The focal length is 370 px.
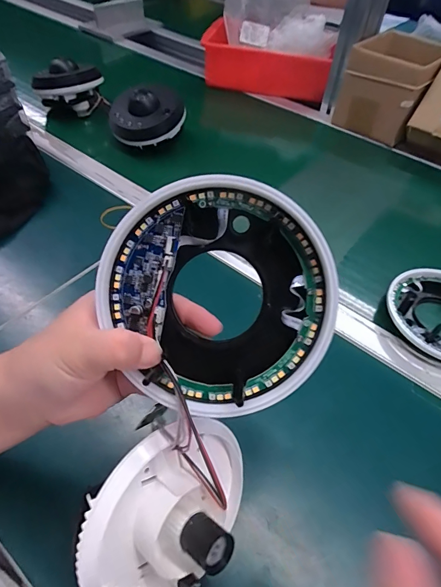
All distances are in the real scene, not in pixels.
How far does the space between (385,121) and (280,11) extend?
0.368 metres

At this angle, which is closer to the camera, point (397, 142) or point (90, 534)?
point (90, 534)

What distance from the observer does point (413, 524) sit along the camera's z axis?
0.421ft

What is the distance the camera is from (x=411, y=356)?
417 mm

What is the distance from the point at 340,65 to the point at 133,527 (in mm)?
816

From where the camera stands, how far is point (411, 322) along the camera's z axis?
1.448ft

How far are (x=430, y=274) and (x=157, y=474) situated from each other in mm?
411

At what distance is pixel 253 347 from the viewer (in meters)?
0.226

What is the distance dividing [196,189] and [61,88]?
0.614m

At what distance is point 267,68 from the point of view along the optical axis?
2.601 feet

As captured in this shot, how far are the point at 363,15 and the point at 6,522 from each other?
2.860ft

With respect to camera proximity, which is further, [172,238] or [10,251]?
[10,251]

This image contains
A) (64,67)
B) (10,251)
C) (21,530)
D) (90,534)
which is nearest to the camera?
(90,534)

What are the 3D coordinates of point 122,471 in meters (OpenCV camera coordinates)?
(-0.058, 0.105, 0.219)

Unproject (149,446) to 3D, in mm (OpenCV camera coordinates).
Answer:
(-43, 93, 226)

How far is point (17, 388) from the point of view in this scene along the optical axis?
0.215 m

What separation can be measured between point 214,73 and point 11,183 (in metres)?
0.520

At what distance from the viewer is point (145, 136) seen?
0.606 meters

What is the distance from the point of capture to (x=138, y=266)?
0.723 feet

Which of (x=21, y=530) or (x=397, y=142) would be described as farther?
(x=397, y=142)

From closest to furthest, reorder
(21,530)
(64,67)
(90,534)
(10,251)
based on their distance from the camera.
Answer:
(90,534) < (21,530) < (10,251) < (64,67)

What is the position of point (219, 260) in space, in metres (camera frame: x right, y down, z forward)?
(-0.002, -0.043, 0.482)

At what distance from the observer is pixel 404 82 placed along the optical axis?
2.070 ft
